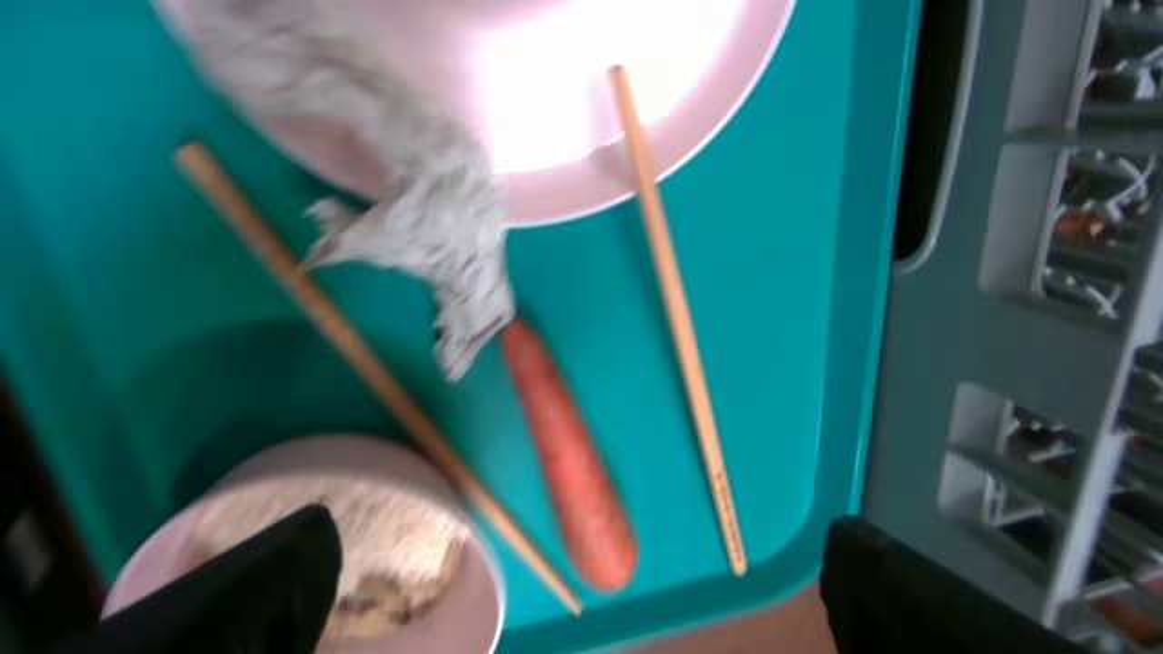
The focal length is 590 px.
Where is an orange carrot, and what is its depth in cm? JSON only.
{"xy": [567, 455], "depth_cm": 22.2}
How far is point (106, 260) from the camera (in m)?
0.18
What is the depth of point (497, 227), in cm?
17.3
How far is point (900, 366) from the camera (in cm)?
24.7
